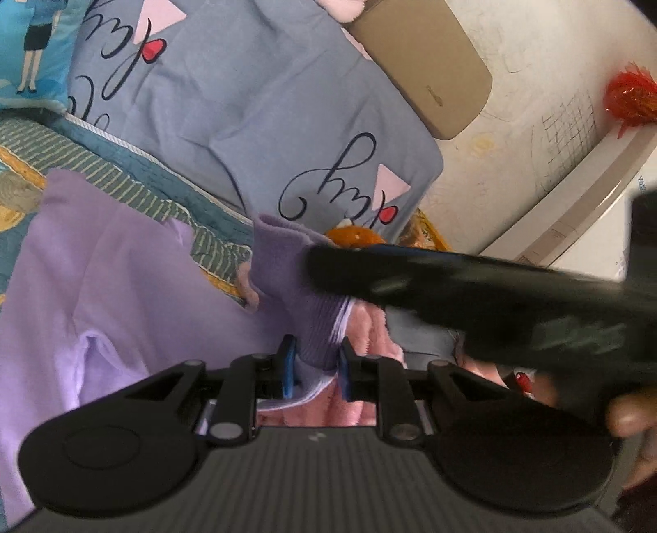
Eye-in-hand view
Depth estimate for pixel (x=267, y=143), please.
around 51.9 centimetres
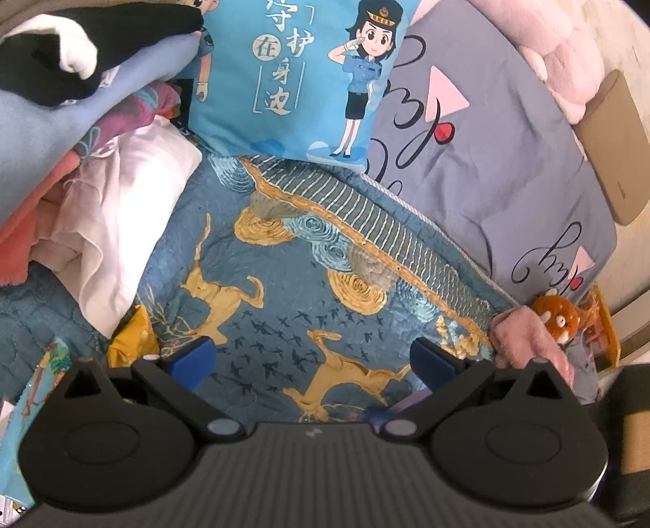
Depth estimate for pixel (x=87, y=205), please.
around 18.0 centimetres
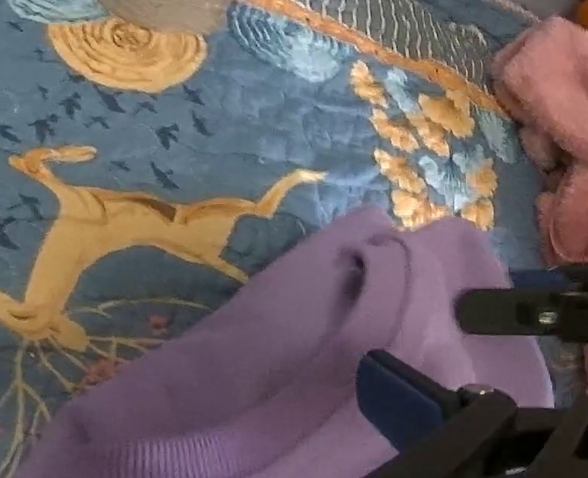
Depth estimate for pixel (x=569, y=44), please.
around 49.2 centimetres
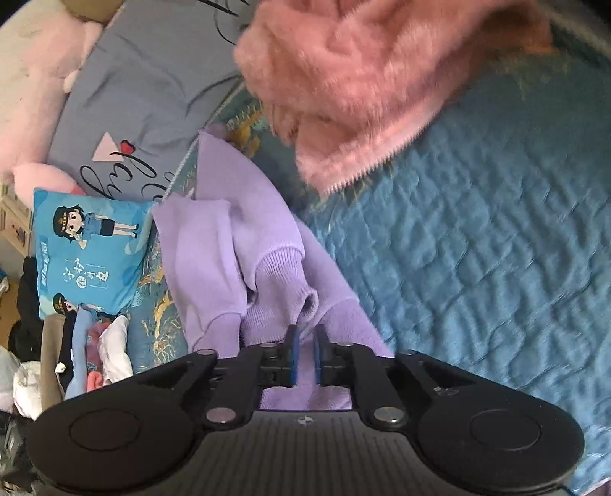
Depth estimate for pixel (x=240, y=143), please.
around 44.2 centimetres
